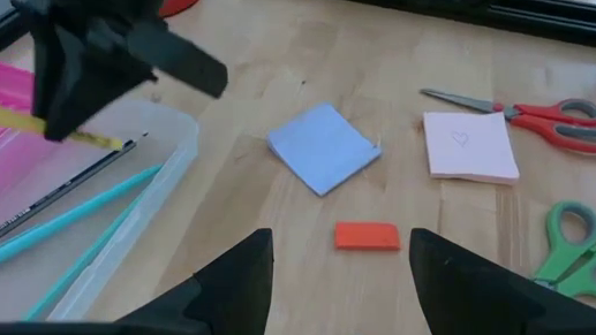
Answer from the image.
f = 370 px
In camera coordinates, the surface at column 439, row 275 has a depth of 3 in.
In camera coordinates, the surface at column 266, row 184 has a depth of 12 in.
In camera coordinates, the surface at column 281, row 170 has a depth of 13 in.
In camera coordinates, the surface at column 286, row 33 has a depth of 18 in.
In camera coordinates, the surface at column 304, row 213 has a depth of 12 in.
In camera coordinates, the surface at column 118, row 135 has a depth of 13 in.
